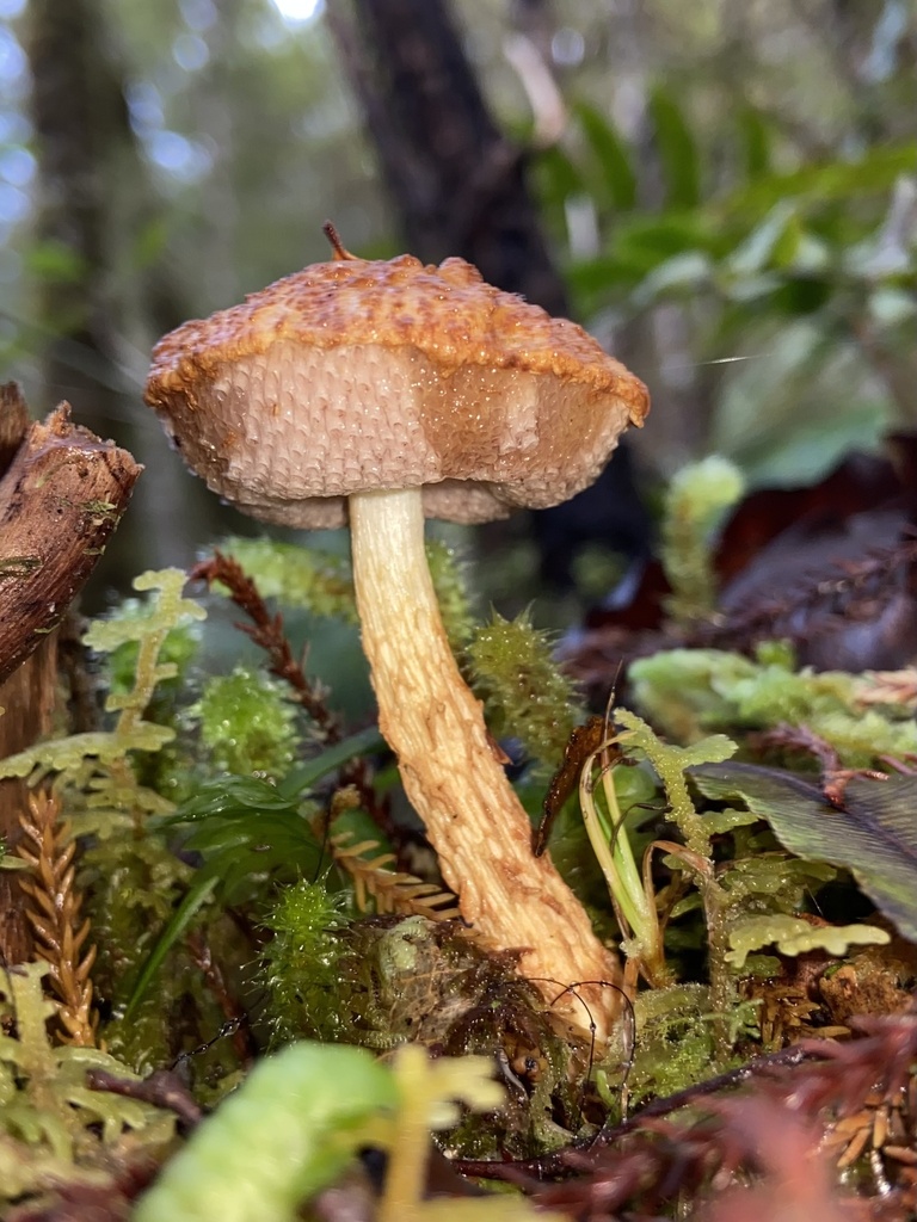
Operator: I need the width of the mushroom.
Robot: 39mm
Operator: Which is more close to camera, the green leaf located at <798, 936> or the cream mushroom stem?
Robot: the green leaf
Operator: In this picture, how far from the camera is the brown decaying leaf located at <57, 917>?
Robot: 110mm
